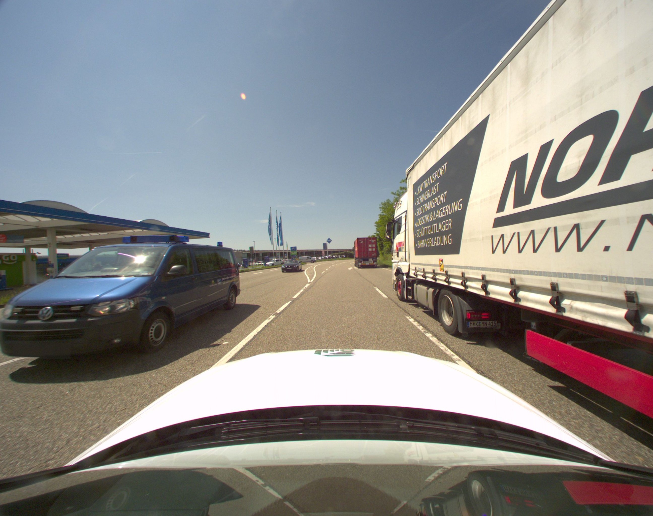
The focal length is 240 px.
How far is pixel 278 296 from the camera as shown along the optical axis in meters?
9.77

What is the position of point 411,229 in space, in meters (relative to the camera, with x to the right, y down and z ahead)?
(2.29, -0.76, 6.95)

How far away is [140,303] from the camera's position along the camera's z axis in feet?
13.8

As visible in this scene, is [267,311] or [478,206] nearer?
[478,206]

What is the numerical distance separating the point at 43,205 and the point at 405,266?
2250cm

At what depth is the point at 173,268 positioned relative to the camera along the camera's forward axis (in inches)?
199

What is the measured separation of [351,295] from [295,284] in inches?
205

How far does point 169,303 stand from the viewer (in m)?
4.54

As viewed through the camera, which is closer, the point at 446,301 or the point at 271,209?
the point at 446,301

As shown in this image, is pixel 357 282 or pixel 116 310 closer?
pixel 116 310

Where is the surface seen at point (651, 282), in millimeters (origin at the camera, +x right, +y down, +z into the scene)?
(2160, 170, 1649)

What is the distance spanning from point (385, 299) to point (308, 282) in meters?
7.25

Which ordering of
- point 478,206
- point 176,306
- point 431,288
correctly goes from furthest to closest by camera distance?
point 431,288
point 176,306
point 478,206

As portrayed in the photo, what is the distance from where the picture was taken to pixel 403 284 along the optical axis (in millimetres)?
7847

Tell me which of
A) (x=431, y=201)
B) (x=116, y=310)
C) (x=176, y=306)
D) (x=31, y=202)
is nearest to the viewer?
(x=116, y=310)

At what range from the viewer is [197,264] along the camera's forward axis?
5.28m

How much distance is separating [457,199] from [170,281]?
535 centimetres

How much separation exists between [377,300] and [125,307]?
7008 millimetres

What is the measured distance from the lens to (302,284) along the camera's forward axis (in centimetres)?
1396

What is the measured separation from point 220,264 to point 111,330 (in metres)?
3.16

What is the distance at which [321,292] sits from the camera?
10.7 meters

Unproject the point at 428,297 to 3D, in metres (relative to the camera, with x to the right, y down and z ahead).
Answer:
(2.24, 0.93, 5.60)

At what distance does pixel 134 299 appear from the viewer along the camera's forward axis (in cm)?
423
